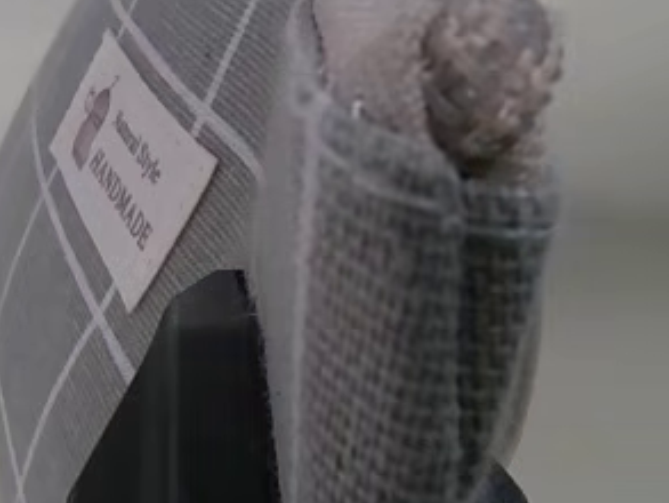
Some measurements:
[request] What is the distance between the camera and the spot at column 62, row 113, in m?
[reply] 0.158
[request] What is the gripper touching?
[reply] It appears to be touching the grey checked fabric item.
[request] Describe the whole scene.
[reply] A close-up shows grey fabric with white check lines and a pale label reading "Natural Style HANDMADE". Beside it is a folded, coarsely woven grey edge with something pinkish-brown and textured at the top. Black gripper parts show at the bottom, and the background is plain and pale grey.
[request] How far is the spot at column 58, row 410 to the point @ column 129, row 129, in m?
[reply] 0.047
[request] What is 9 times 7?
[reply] 9 times 7 is 63.
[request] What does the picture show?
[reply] It shows a close view of a grey checked fabric item with a sewn-on label, next to black gripper parts.
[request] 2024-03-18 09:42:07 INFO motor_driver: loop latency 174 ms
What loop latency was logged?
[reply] 174 ms
